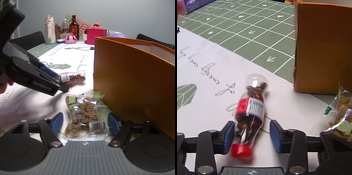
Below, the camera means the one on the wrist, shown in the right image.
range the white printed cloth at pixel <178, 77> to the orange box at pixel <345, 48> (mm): 253
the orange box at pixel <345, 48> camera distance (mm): 135
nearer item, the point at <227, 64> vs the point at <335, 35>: point at <335, 35>
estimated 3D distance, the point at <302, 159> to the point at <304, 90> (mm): 129
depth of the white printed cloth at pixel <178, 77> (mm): 241
